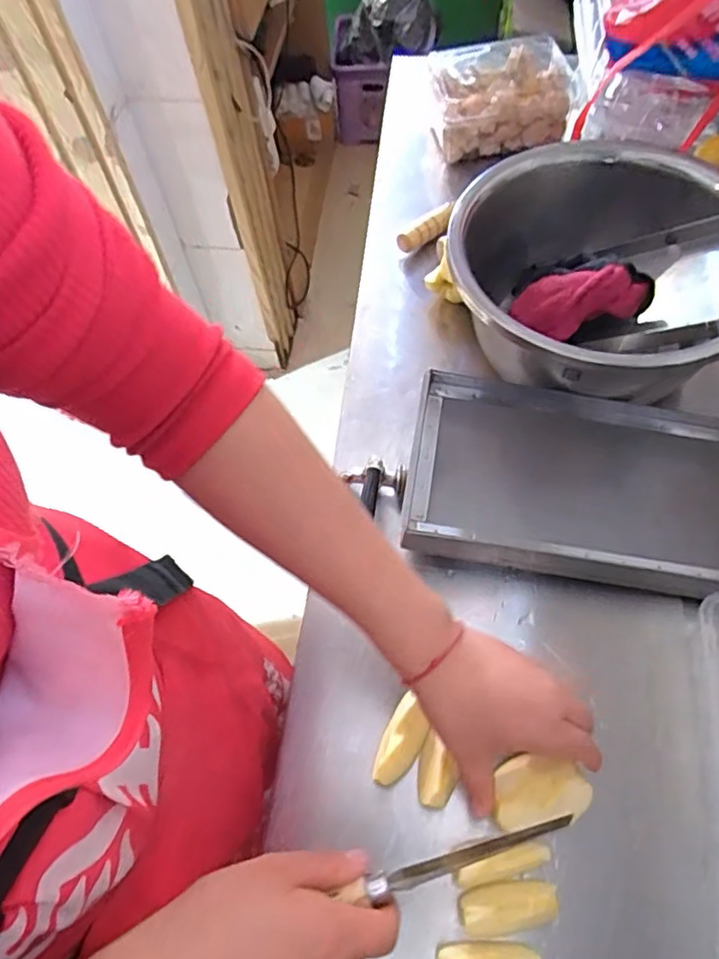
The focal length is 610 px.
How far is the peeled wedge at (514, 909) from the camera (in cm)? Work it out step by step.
Opposite edges: (458, 919), (557, 895)
Physical span ~ 6.4 cm
Apparent span = sqrt((557 - 458)**2 + (919 - 895)**2) = 102 px
Depth = focal length * physical span / apparent span = 610 * 6.4 / 102 = 38.3 cm
